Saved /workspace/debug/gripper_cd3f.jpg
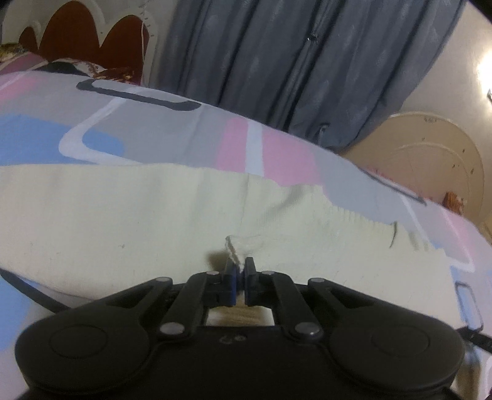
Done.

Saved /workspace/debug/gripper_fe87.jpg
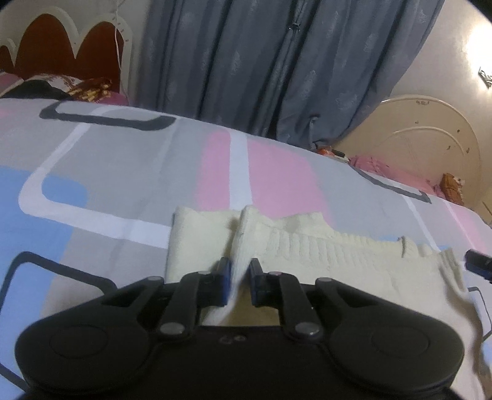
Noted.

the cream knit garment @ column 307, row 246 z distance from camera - 19.1 centimetres
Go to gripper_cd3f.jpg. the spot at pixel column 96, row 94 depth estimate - 29.2 centimetres
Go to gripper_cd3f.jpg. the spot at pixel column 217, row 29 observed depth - 84.6 centimetres
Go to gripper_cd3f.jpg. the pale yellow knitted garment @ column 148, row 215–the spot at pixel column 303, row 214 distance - 15.1 centimetres
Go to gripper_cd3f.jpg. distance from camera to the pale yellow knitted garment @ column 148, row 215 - 17.7 centimetres
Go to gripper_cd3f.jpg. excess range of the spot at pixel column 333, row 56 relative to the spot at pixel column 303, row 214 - 65.1 centimetres
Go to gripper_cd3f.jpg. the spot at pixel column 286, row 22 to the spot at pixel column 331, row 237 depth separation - 60.4 centimetres
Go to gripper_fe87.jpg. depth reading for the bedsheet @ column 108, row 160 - 22.1 centimetres
